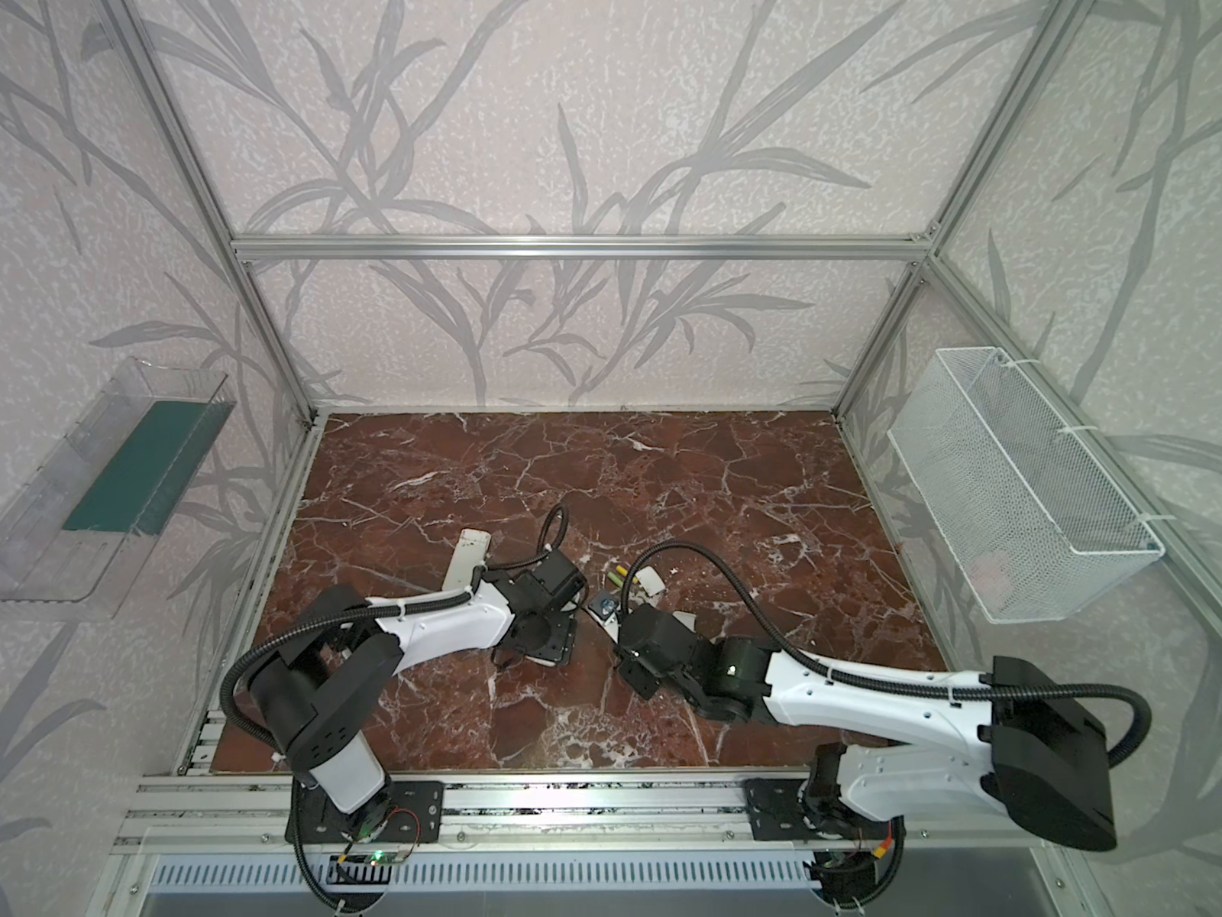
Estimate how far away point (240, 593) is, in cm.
102.4
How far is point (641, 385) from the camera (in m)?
1.251
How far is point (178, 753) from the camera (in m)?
0.852
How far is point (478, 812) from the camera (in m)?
0.767
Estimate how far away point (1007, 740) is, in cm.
42.2
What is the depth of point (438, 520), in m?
1.071
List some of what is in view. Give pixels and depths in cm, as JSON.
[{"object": "aluminium base rail", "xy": [164, 813], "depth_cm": 76.9}]
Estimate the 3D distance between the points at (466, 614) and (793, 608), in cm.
63.6
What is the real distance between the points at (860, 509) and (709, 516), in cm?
29.6
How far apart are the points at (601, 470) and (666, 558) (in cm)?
22.9
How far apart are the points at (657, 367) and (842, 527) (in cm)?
48.2
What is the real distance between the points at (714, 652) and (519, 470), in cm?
60.0
